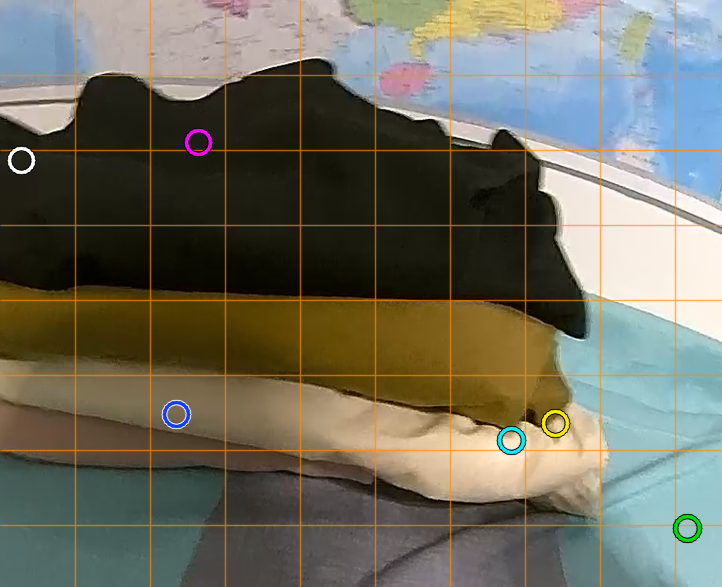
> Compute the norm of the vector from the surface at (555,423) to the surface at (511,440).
Roughly 32 millimetres.
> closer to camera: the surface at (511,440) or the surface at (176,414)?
The surface at (176,414).
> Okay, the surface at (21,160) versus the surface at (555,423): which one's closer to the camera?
The surface at (21,160).
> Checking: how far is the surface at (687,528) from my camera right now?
Roughly 296 millimetres.
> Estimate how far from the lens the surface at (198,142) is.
Roughly 274 millimetres.
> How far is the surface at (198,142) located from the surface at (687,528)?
Roughly 339 millimetres.
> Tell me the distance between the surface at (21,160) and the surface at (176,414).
Roughly 140 millimetres.
